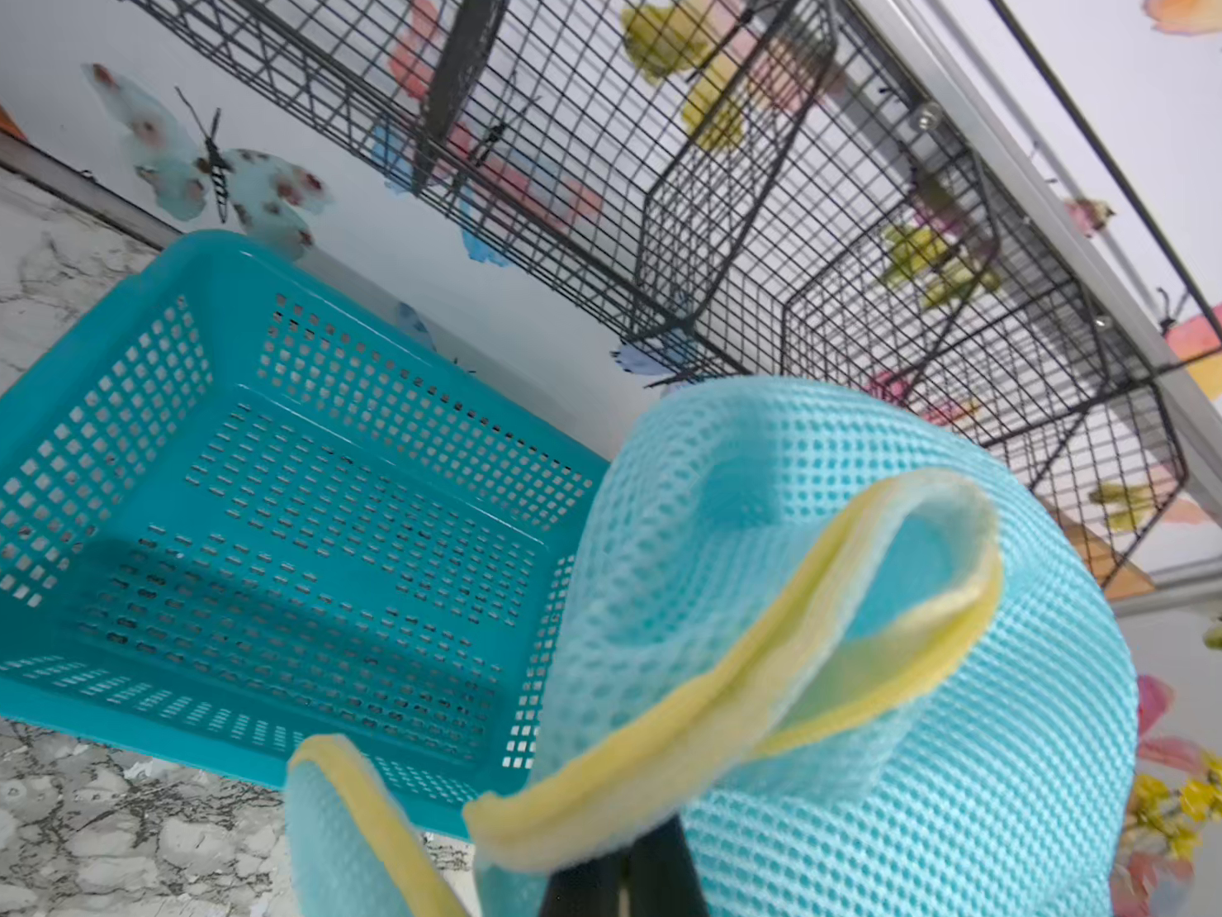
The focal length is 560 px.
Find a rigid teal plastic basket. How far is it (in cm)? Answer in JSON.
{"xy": [242, 538], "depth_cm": 38.1}
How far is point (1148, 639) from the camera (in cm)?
61.1
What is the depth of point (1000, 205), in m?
0.308
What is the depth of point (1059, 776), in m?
0.118
